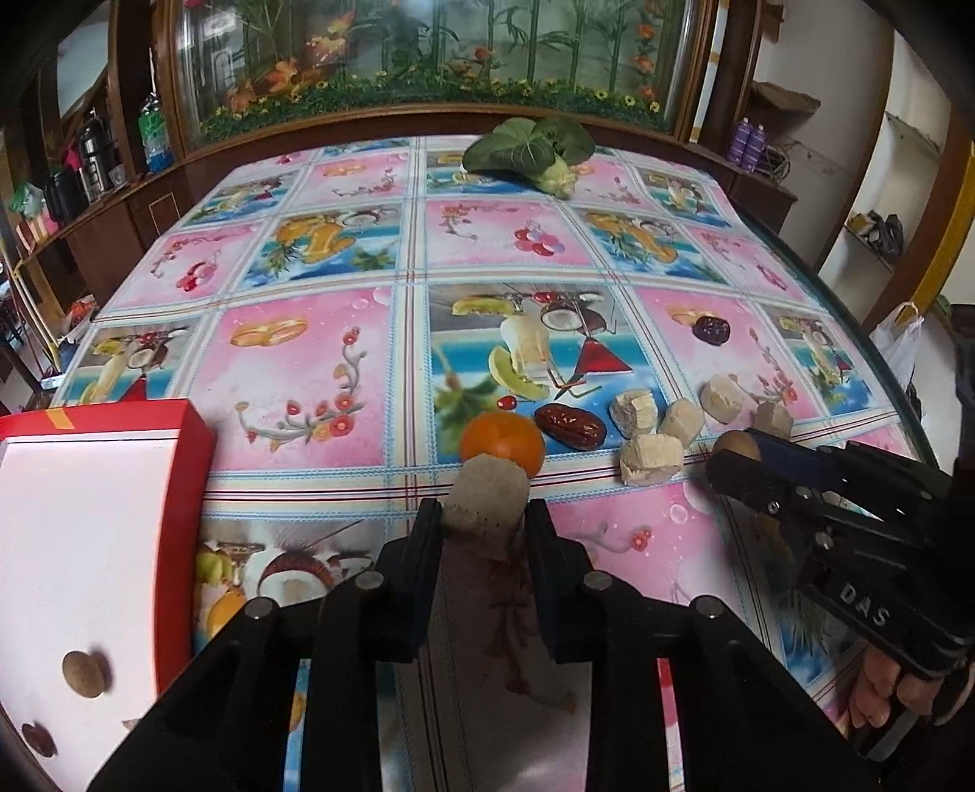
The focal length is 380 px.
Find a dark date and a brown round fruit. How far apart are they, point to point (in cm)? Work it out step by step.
Dark date: at (580, 430), depth ≈ 15.5 cm
Brown round fruit: at (736, 441), depth ≈ 14.0 cm
Gap in the image plane ≈ 7.2 cm
Depth gap = 15.5 - 14.0 = 1.5 cm
Straight-line distance = √(gap in the image plane² + depth gap²) = √(7.2² + 1.5²) = 7.4 cm
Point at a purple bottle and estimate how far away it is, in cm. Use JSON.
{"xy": [736, 150], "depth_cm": 91.6}
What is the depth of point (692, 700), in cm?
4.6
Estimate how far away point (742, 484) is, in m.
0.121
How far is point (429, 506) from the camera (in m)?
0.112
